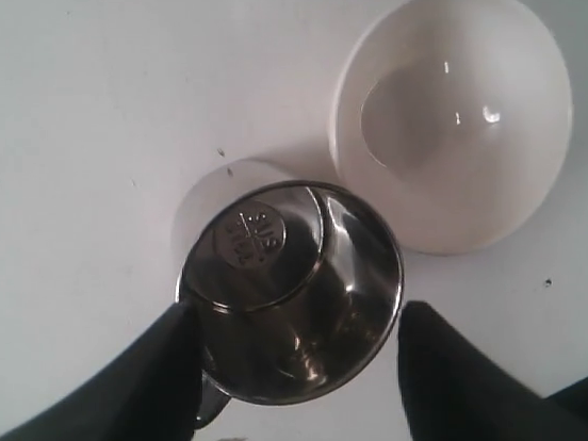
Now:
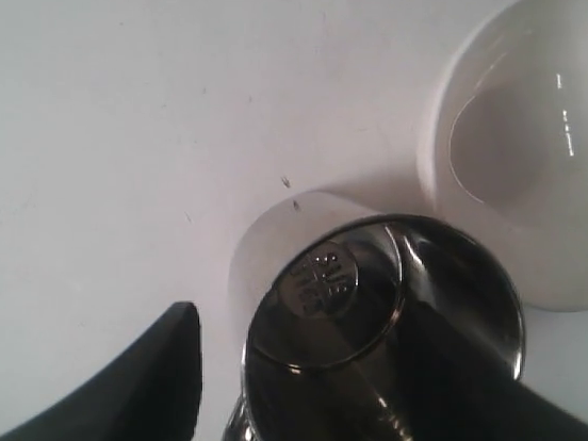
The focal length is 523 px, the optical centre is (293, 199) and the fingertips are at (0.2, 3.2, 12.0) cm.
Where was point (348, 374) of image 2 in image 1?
[272, 315]
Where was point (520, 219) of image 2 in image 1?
[416, 182]
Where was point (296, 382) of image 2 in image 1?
[227, 320]
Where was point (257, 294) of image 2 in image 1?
[190, 245]
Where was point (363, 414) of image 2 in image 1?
[278, 354]
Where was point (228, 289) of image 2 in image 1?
[171, 244]
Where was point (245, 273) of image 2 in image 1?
[183, 231]
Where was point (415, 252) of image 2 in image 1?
[332, 212]
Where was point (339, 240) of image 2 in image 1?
[265, 200]
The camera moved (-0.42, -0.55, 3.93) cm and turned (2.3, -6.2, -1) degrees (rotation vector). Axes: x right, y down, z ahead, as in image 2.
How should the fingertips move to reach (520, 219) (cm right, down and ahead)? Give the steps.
Match in image 1: (416, 182)
Lens distortion: small
Corrected for the turn = (416, 182) rotated by (-2.3, 6.2, 1) degrees = (478, 206)
Parallax in x = 478 - 520 = -42 px
Pixels from centre = 478 - 293 = 185 px
Depth = (focal length * move right - pixels from centre * move ahead) / parallax = (523 * (-0.42) - 185 * 3.93) / (-42) = (-219.66 - 727.05) / (-42) = -946.71 / (-42) = 22.5 cm
Right of the camera = (x - centre x) * depth / focal length = (520 - 293) * 22.5 / 523 = 9.8 cm
Down from the camera = (y - centre y) * depth / focal length = (219 - 199) * 22.5 / 523 = 0.9 cm
From the fingertips = (right, down, depth) - fingertips = (9.8, 0.9, 22.5) - (0.2, 3.2, 12.0) = (9.6, -2.3, 10.5) cm
Is that point where the fingertips would close? no
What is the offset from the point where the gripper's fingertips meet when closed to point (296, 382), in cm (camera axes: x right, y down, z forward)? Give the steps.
Match in image 1: (227, 320)
Lens distortion: small
Corrected for the turn = (227, 320) rotated by (-2.3, 6.2, 1) degrees = (281, 341)
Parallax in y = 341 - 382 = -41 px
Pixels from centre = 341 - 199 = 142 px
Depth = (focal length * move down - pixels from centre * move ahead) / parallax = (523 * (-0.55) - 142 * 3.93) / (-41) = (-287.65 - 558.06) / (-41) = -845.71 / (-41) = 20.6 cm
Right of the camera = (x - centre x) * depth / focal length = (296 - 293) * 20.6 / 523 = 0.1 cm
Down from the camera = (y - centre y) * depth / focal length = (382 - 199) * 20.6 / 523 = 7.2 cm
From the fingertips = (right, down, depth) - fingertips = (0.1, 7.2, 20.6) - (0.2, 3.2, 12.0) = (-0.1, 4.0, 8.6) cm
Is that point where the fingertips would close? no
